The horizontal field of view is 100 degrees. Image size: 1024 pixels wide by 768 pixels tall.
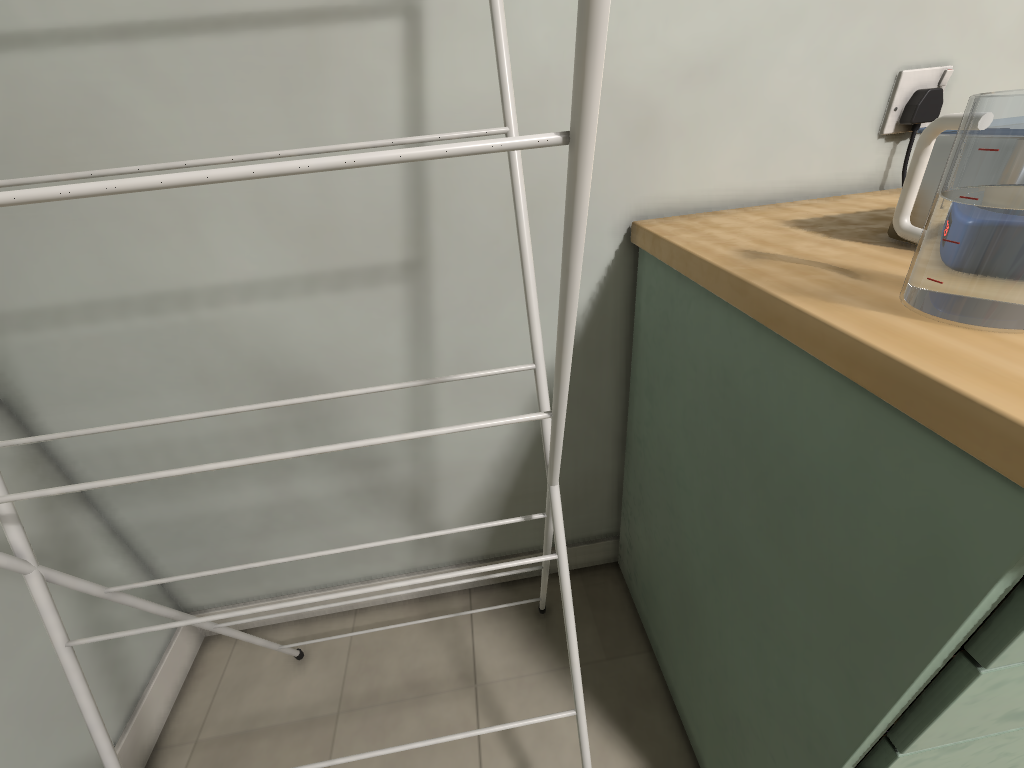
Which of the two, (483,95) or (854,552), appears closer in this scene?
(854,552)

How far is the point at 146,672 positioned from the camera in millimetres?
937

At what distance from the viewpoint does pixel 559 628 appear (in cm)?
105.0

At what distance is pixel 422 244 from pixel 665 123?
0.418 m

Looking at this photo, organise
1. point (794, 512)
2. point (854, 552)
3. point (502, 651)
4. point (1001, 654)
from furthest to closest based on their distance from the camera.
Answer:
point (502, 651) > point (794, 512) > point (854, 552) > point (1001, 654)

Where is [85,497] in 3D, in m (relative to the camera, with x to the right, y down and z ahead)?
(-0.850, 0.226, 0.858)

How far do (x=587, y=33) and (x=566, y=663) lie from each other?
1125mm

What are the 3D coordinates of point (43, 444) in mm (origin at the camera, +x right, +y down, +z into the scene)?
(-856, 111, 787)

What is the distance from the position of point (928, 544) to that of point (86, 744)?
130.1 cm

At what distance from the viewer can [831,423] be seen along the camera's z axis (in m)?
0.381

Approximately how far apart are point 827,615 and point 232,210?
0.895 m

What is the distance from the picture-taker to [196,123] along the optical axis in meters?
0.578

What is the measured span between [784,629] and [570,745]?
1.972 feet

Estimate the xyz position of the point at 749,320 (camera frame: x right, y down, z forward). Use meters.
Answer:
(0.260, -0.070, 0.472)

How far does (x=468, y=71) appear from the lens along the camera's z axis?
0.590 m

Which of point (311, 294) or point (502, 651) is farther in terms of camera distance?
point (502, 651)

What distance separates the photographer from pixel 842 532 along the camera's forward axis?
387 millimetres

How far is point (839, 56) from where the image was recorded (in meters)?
0.643

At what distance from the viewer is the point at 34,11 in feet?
1.653

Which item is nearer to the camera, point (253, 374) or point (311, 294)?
point (311, 294)

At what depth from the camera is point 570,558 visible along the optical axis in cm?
115.2

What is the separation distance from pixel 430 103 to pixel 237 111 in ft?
0.843

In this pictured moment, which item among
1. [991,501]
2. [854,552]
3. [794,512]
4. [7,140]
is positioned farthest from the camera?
[7,140]
